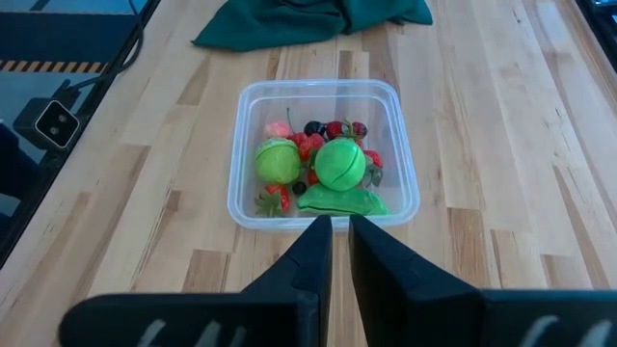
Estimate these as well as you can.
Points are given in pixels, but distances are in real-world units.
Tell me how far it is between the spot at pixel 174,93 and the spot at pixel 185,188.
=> roughly 6.0 inches
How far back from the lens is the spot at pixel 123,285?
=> roughly 11.8 inches
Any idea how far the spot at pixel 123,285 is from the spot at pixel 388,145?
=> roughly 12.0 inches
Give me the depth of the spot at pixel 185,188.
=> roughly 13.9 inches
